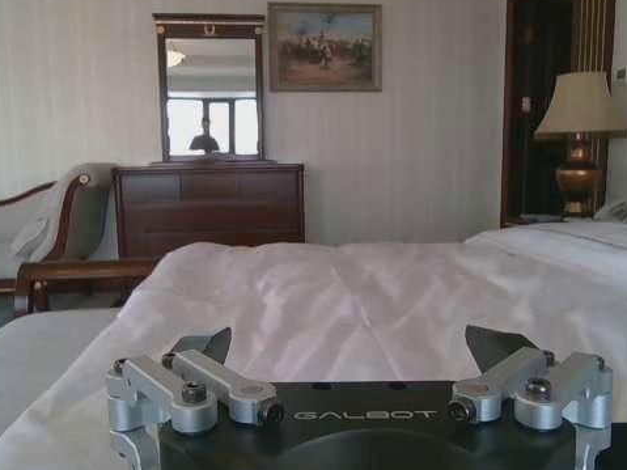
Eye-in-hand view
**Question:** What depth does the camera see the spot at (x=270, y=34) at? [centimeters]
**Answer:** 356.9 cm

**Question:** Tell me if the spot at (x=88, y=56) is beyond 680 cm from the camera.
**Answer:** no

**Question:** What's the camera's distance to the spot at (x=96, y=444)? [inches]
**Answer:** 20.8 in

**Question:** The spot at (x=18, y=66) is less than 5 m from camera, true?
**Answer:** yes

